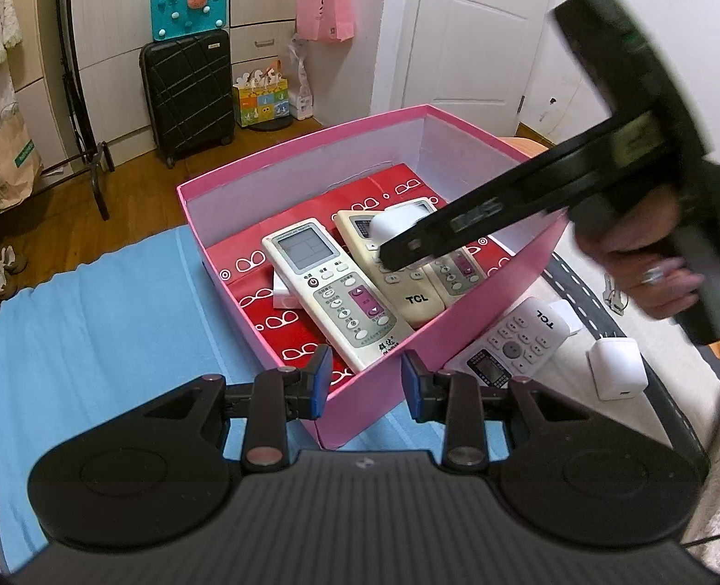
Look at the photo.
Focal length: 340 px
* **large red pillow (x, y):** No large red pillow visible.
* **camera range to the spot at (x=594, y=344):** 0.277m.
* **bed pixel:** (x=105, y=314)
